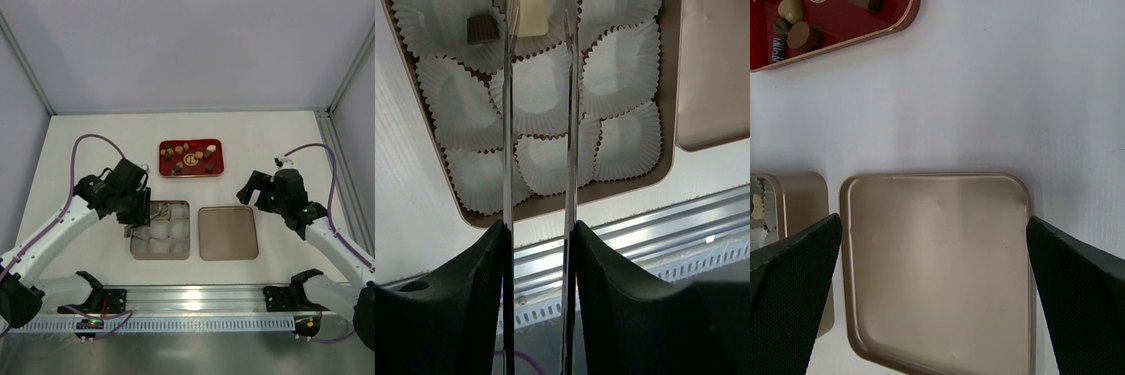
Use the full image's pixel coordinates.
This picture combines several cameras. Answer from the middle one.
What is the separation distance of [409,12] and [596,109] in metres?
0.15

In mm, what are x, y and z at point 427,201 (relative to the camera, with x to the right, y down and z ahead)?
(-129, 14, 286)

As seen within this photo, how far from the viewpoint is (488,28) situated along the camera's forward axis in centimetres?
20.9

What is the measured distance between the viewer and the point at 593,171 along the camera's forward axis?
0.28m

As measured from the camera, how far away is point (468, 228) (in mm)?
312

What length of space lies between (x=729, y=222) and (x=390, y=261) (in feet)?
1.34

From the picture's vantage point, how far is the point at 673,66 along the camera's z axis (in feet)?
0.77

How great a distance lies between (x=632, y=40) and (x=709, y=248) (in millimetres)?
299

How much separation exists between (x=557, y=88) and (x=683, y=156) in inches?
6.49

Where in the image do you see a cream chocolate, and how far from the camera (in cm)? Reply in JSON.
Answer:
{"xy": [533, 19], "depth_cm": 21.5}

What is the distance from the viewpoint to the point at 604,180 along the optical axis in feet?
0.95

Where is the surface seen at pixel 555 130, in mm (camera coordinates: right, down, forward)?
(-6, -47, 253)

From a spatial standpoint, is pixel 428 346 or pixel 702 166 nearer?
pixel 428 346

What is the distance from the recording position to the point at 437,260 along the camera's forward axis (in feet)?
1.06

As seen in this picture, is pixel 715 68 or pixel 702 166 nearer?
pixel 715 68

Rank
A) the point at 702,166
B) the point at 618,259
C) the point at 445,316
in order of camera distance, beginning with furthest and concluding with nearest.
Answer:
1. the point at 702,166
2. the point at 618,259
3. the point at 445,316

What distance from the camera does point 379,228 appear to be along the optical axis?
0.29m

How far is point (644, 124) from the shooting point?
0.944 ft
